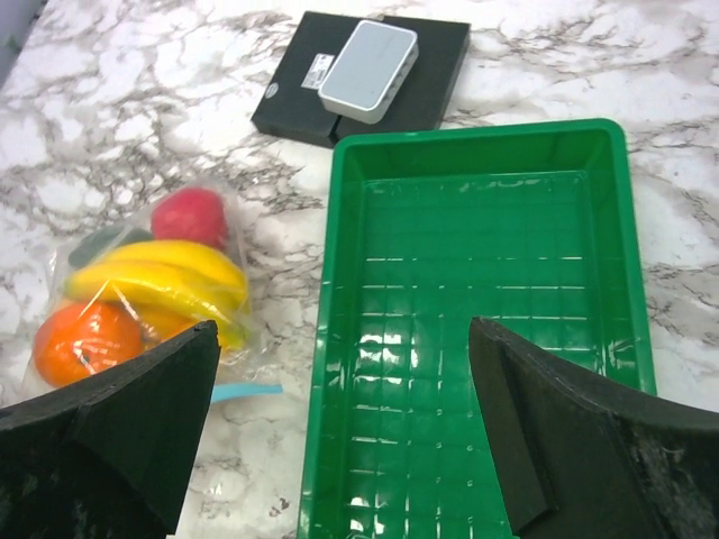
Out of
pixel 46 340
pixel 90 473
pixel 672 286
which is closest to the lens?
pixel 90 473

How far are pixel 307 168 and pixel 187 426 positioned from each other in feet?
1.30

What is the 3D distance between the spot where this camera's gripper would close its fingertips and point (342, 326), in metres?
0.24

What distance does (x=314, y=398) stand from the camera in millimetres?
344

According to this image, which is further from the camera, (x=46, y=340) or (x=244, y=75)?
(x=244, y=75)

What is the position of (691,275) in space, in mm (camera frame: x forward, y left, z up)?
(368, -278, -3)

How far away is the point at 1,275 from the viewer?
53.5 centimetres

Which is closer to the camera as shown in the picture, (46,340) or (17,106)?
(46,340)

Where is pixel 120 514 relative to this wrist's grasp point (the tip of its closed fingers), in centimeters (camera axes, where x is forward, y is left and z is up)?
(-6.1, 4.3, -2.9)

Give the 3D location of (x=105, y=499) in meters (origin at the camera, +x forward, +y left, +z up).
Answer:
(0.082, 0.049, -0.043)

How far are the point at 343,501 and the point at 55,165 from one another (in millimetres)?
551

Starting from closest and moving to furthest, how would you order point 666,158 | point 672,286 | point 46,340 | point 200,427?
point 200,427, point 46,340, point 672,286, point 666,158

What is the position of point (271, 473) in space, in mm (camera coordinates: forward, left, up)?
(395, 83, -181)

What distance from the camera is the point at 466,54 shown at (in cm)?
48.5

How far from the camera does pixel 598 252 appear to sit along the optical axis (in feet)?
1.25

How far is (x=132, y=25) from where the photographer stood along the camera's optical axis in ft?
2.05

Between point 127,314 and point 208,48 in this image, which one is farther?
point 208,48

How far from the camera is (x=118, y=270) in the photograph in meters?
0.35

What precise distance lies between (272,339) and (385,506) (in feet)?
0.60

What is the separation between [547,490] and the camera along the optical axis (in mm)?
89

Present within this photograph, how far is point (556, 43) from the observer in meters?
0.47

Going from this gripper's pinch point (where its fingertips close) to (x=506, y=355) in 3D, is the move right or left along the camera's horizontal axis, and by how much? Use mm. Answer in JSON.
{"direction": "right", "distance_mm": 42}

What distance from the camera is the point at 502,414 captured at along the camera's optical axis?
116mm

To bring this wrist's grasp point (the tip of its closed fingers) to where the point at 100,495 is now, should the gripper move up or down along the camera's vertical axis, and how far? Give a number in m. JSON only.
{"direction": "down", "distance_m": 0.022}

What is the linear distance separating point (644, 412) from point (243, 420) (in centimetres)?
39.8

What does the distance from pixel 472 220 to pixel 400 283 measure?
0.302 ft

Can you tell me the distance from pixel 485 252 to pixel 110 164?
0.47 m
